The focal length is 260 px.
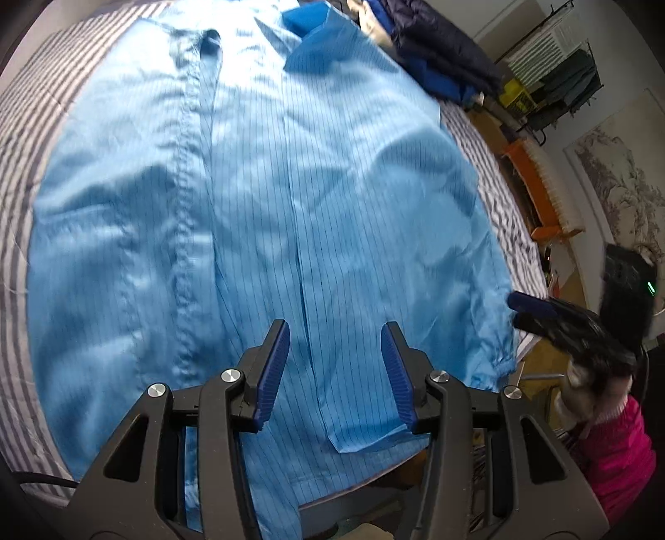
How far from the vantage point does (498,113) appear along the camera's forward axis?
1595 mm

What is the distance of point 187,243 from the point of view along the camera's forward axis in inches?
5.81

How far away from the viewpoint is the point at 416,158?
247mm

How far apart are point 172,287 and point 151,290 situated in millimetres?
15

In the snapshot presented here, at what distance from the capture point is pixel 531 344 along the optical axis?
315 mm

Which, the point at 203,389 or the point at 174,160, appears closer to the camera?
the point at 203,389

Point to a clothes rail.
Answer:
[570, 79]

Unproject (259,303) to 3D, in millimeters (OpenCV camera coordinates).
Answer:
(-47, 25, 160)

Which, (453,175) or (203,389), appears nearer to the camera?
(203,389)

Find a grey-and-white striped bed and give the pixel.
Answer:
(37, 104)

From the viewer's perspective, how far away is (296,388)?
0.502ft

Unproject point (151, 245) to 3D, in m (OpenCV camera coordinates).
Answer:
(-0.116, -0.012, 0.135)

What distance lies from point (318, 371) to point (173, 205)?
0.150m

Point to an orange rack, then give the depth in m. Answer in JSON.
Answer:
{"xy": [536, 182], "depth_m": 1.226}

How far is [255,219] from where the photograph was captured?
6.87 inches

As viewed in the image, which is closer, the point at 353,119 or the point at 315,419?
the point at 315,419

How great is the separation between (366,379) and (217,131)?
23.0 cm

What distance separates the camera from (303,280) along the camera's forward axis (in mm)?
178

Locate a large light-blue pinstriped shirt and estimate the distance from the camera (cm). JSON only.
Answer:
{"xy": [266, 199], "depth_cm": 18.3}

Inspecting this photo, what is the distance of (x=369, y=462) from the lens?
6.04 inches

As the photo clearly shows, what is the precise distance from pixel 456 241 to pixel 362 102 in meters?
0.201
